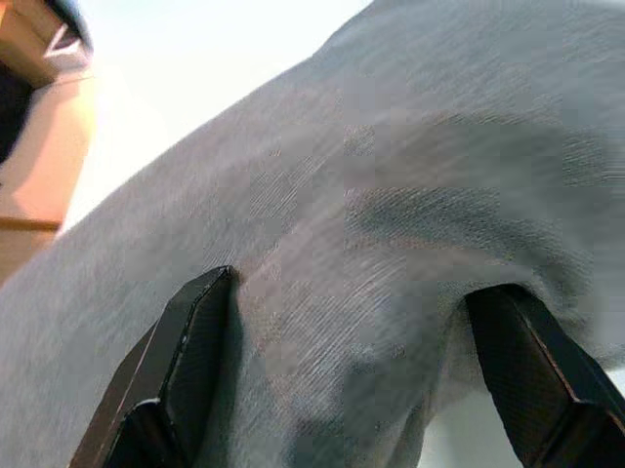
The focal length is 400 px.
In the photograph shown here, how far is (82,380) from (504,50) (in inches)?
6.02

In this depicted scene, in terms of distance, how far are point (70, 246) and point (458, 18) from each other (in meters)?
0.154

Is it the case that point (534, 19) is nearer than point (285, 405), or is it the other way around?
point (285, 405)

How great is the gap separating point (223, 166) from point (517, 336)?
9.6 cm

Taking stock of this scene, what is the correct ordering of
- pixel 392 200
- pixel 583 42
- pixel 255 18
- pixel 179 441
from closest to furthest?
pixel 179 441
pixel 392 200
pixel 583 42
pixel 255 18

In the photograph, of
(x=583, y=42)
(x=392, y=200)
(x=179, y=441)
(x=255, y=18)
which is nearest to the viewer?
(x=179, y=441)

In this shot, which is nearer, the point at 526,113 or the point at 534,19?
the point at 526,113

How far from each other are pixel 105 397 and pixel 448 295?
0.221 ft

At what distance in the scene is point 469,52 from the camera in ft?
0.396

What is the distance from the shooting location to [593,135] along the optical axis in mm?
96

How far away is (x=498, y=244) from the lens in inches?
3.44

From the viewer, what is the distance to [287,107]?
13.7 cm

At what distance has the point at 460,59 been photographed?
0.392 feet

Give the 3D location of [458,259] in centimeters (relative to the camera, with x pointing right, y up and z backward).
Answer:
(3.1, -0.7, -8.5)

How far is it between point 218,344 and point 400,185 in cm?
5.6

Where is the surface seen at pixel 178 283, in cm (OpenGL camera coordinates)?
(-3.9, -1.6, -11.3)

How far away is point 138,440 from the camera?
0.066m

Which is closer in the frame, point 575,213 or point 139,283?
point 575,213

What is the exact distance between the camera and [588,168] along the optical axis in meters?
0.094

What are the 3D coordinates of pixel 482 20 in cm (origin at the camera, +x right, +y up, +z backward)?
(5.4, 6.6, -12.6)

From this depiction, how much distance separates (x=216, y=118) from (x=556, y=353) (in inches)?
5.53

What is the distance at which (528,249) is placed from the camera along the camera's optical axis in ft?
0.289

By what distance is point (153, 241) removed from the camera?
126 millimetres
